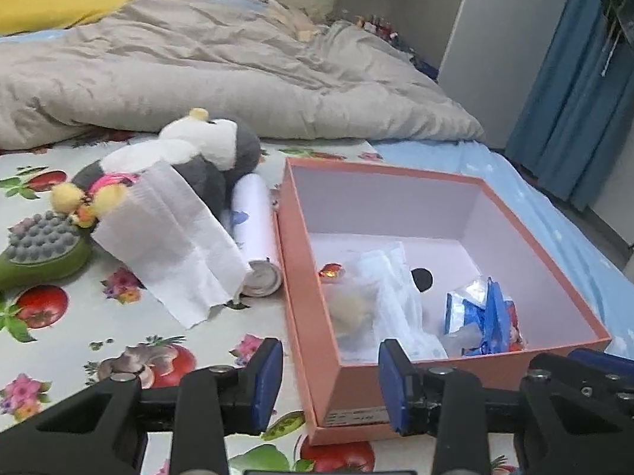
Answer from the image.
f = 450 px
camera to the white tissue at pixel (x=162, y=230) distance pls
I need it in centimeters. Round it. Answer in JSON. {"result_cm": 48}
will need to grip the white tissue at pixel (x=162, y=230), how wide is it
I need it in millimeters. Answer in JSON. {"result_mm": 118}
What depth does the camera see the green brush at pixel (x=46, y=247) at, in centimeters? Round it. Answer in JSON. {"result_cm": 44}
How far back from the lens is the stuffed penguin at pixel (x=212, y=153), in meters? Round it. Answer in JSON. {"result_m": 0.59}
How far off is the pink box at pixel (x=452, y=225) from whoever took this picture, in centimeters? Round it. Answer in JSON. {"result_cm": 70}
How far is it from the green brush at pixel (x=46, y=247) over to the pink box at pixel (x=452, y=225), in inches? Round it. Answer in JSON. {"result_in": 23}
